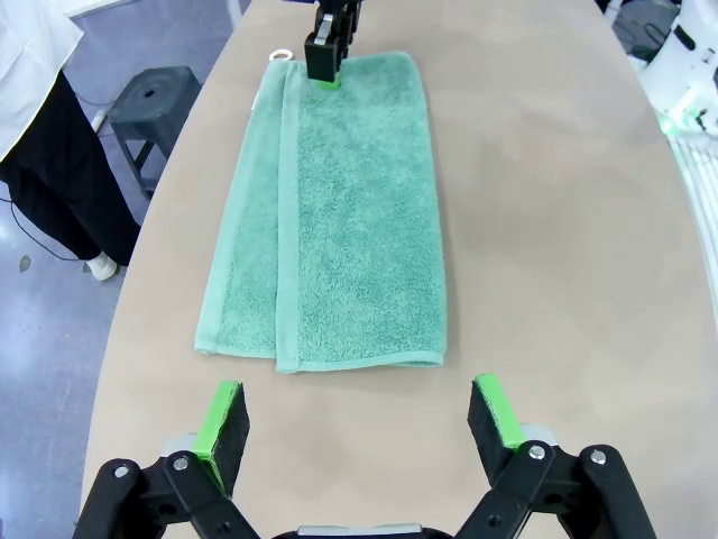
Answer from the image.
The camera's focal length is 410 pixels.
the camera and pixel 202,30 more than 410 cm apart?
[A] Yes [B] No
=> [B]
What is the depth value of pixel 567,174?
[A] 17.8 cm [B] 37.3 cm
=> [B]
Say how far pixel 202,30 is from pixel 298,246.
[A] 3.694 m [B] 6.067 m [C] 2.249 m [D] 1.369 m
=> [C]
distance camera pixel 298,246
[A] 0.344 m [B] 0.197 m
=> [A]
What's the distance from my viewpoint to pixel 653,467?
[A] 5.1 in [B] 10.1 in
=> [B]
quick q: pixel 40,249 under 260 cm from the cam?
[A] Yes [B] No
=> [A]
